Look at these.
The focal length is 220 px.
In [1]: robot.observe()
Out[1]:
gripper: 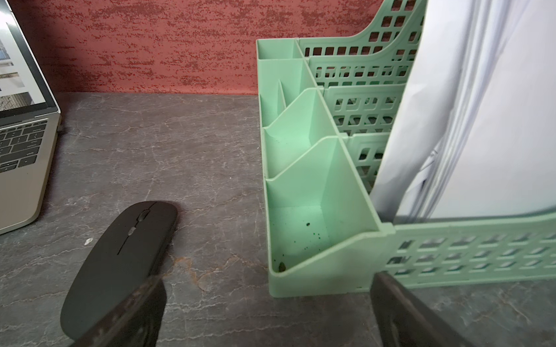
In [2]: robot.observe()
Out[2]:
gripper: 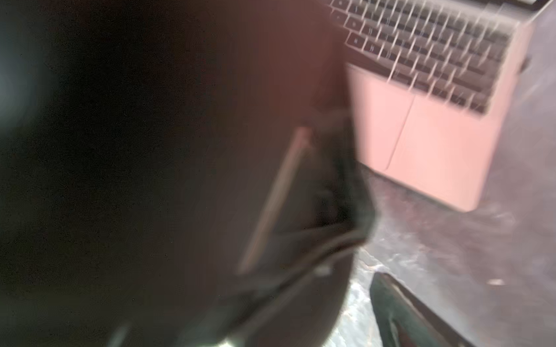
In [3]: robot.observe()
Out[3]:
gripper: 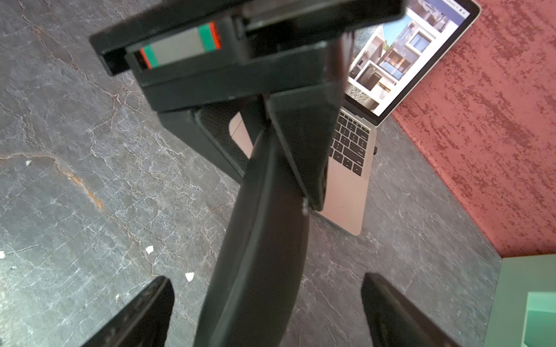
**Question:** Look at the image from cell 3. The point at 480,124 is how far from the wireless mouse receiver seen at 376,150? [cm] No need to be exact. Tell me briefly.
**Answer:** 19 cm

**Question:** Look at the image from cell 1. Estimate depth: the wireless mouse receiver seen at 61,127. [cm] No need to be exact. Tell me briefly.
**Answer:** That's 32 cm.

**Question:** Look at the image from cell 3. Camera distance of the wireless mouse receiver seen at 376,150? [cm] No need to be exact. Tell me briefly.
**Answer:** I'd say 42 cm.

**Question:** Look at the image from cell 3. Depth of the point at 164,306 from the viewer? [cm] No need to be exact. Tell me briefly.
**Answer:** Its depth is about 9 cm.

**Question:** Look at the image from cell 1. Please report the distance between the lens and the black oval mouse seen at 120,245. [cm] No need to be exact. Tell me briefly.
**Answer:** Close to 19 cm.

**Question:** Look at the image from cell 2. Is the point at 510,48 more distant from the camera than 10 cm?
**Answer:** Yes.

